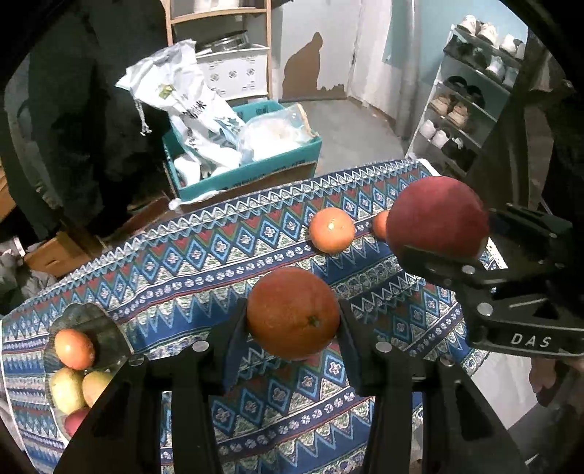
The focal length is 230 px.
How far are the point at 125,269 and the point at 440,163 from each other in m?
1.376

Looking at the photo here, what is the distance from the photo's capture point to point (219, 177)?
0.412 metres

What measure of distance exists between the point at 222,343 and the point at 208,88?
59.5 cm

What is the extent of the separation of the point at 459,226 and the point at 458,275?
3.4cm

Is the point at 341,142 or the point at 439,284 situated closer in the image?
the point at 439,284

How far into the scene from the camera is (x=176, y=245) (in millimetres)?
286

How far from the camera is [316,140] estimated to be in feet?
1.611

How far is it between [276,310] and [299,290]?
0.51 inches

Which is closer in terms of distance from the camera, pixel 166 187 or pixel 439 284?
pixel 439 284

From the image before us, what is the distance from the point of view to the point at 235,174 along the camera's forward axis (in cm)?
42.8

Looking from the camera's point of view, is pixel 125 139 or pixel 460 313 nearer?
pixel 460 313

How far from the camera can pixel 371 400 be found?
0.665ft

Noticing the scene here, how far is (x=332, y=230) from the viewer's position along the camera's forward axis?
0.285 metres

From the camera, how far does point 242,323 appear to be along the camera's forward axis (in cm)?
9.6

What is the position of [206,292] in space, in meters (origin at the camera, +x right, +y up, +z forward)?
(-0.106, -0.058, 0.263)

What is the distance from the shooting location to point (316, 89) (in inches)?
55.19

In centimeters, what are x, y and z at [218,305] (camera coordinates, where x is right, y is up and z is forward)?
(-8.9, -7.3, 25.7)
